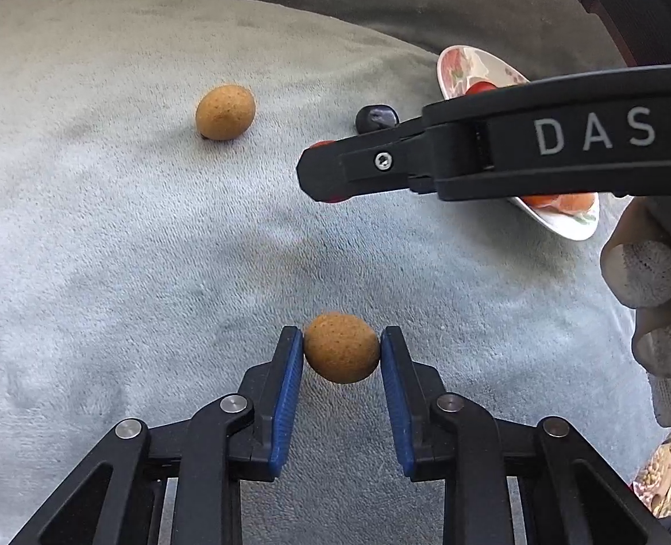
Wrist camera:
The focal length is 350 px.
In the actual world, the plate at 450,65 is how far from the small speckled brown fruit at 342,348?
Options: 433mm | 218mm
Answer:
218mm
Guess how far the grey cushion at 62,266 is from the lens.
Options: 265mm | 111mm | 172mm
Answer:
111mm
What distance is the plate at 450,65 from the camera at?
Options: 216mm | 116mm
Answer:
216mm
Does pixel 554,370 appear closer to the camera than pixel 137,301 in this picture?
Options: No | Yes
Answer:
No
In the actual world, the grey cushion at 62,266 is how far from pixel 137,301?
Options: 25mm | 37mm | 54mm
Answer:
37mm
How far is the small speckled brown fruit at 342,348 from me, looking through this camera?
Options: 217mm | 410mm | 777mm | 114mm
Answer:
114mm
